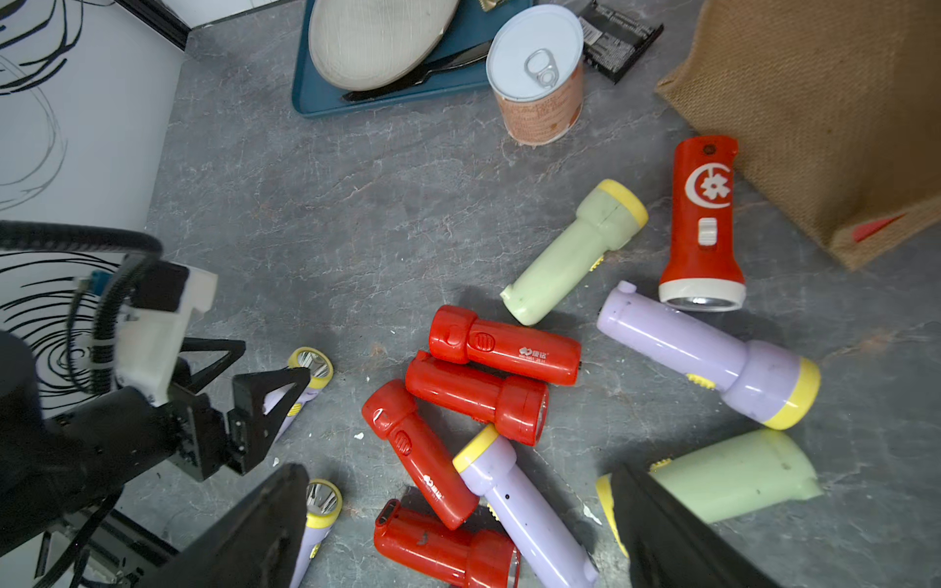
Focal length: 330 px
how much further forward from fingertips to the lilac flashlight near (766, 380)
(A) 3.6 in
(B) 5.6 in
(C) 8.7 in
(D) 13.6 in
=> A
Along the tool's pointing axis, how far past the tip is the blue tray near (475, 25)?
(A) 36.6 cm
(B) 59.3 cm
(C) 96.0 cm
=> A
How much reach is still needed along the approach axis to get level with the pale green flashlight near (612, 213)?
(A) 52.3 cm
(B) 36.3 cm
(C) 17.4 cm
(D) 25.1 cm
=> C
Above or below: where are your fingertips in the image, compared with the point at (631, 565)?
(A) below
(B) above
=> B
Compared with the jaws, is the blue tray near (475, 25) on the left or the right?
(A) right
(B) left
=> A
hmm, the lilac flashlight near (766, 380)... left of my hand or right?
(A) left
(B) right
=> B
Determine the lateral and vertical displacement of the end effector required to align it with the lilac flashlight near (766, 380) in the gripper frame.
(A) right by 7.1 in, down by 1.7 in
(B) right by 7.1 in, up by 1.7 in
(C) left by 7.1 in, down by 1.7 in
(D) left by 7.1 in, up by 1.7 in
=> A
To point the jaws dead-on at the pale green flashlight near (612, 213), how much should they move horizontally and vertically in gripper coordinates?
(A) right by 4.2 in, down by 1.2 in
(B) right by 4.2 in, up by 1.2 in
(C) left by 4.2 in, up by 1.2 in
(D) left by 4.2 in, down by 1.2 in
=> B
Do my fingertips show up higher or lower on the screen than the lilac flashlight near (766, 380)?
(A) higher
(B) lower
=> B
